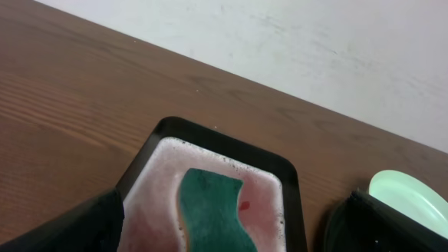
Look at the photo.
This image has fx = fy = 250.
planar end effector move to the green sponge (cm; count right and down as positive): -2.8, +13.4
measured depth of the green sponge (cm): 23.6
